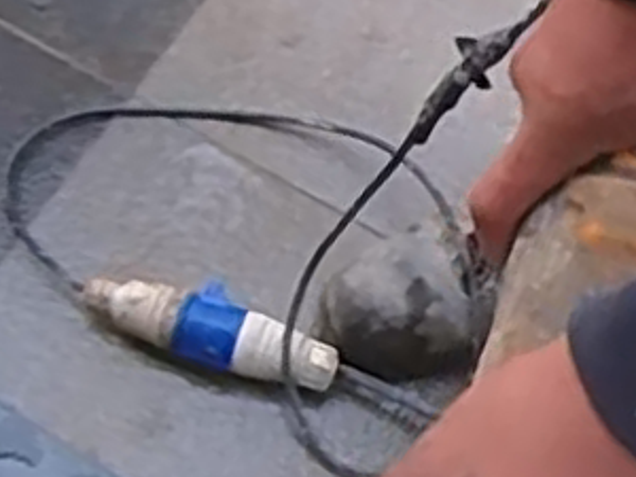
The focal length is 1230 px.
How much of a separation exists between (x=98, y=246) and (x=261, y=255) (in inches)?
5.19

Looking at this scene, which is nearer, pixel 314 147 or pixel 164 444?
pixel 164 444

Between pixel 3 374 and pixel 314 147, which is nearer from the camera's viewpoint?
pixel 3 374

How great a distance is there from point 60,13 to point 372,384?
0.431m

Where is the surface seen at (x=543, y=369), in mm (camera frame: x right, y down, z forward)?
(65, 38, 362)

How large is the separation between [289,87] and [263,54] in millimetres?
45

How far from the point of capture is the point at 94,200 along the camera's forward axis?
39.32 inches

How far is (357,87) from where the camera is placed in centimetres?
104.9

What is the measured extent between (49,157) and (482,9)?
38.9 centimetres

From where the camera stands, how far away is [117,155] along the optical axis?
1.018 meters

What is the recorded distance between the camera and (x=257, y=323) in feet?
2.995

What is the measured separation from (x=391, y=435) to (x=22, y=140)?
0.396 metres

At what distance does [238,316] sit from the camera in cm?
91.5

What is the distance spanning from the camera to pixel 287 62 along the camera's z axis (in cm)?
107.6

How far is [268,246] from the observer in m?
0.976

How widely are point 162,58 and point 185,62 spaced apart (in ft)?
0.067

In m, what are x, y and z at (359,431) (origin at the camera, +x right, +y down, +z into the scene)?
(0.031, 0.143, 0.909)

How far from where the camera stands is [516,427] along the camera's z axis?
1.165ft

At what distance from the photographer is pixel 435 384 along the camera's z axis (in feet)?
2.962

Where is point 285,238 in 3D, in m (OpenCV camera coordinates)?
(-0.026, 0.000, 0.983)
